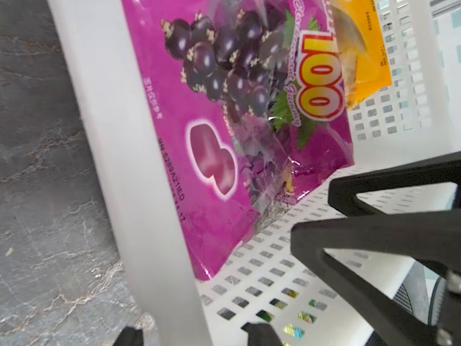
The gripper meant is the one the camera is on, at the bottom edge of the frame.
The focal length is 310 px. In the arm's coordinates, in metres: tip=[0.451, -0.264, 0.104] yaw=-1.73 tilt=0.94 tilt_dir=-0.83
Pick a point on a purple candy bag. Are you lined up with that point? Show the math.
Purple candy bag: pixel (222, 94)
Spot straight below the gripper: (81, 302)
Offset right in the image ≈ 0.042 m
Offset up in the image ≈ 0.099 m
Image right, in the arm's axes = (cos(yaw), sin(yaw)) = (cos(-1.73), sin(-1.73)) = (-0.159, -0.987)
Image up, in the arm's axes = (-sin(yaw), cos(yaw)) = (0.987, -0.159)
Move = offset right × image right + offset up × image up = 0.042 × (-0.159, -0.987) + 0.099 × (0.987, -0.159) = (0.091, -0.057) m
Target = tip + move = (0.451, -0.264) + (0.091, -0.057) = (0.542, -0.321) m
Distance to move = √(0.091² + (-0.057)²) = 0.107 m
Lined up (within 0.02 m)? 0.107 ≥ 0.02, so no
